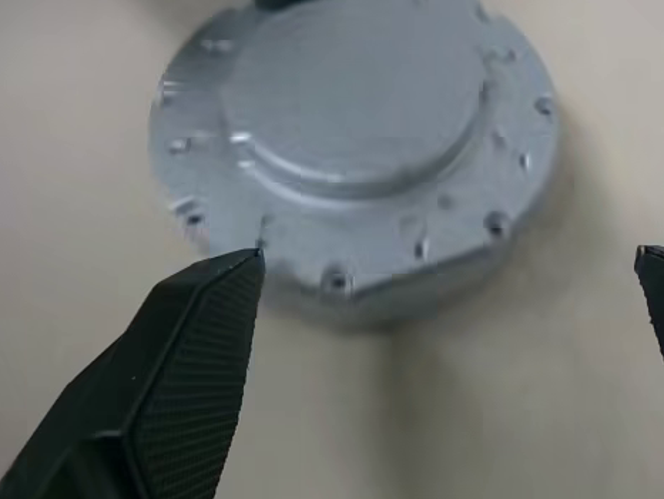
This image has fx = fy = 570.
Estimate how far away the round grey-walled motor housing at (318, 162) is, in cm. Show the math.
Real size ~ 9.1 cm
Edge pixels: (168, 197), (556, 109)
Size in pixels = sqrt((556 - 168)**2 + (197 - 109)**2) = 398 px
Depth = focal length * real size / size in pixels = 570 * 9.1 / 398 = 13.0 cm
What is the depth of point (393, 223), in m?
0.118
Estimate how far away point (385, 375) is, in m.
0.133
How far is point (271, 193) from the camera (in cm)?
12.1
